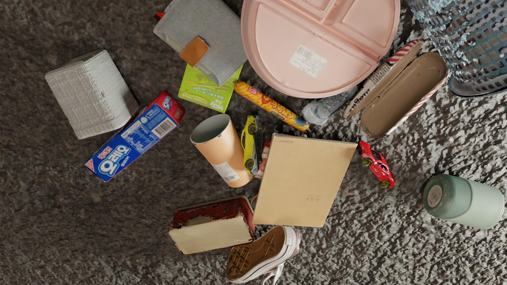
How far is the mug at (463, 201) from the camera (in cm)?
67.1
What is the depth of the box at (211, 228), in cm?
75.0
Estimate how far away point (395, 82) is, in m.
0.521
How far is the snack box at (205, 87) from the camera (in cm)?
58.1
